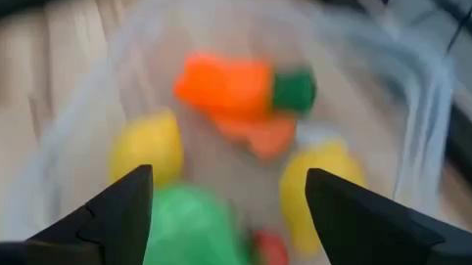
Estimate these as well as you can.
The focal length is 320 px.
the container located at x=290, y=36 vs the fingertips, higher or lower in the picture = Higher
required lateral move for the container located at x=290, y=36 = Right
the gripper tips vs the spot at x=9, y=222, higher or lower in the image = Higher
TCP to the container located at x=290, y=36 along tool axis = 17.0 centimeters
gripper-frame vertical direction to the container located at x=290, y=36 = Up
